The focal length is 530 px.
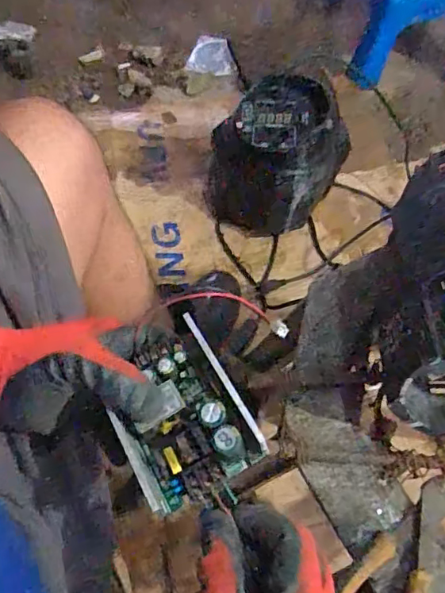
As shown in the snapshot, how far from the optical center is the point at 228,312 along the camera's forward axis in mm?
898

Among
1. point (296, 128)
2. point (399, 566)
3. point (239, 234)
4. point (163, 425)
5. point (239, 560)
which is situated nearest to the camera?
point (239, 560)

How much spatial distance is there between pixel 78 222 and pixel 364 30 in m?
0.959

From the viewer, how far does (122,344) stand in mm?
391

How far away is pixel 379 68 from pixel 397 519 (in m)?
1.025

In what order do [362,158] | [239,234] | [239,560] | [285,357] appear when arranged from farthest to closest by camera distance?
[362,158] → [239,234] → [285,357] → [239,560]

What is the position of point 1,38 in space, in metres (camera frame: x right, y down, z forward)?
(-0.451, -0.527, 1.058)

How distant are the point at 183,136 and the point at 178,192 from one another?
16.3 cm

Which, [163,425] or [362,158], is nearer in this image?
[163,425]

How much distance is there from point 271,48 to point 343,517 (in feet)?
3.605

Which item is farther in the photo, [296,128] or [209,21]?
[209,21]

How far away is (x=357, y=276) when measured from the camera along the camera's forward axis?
54.4 centimetres

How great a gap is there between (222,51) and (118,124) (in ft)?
1.079

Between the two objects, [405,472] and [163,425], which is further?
[405,472]

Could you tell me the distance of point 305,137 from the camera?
80.1cm

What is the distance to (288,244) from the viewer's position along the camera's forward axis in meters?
0.981

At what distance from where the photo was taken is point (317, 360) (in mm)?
518

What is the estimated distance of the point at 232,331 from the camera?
2.942ft

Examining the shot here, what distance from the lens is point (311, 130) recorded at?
2.637ft

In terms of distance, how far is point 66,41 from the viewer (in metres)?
1.185

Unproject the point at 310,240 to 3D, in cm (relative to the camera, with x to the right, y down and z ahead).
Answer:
(16.9, -10.7, 100.0)

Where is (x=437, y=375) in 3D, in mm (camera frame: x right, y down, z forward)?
(208, 75, 509)

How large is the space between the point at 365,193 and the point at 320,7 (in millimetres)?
497
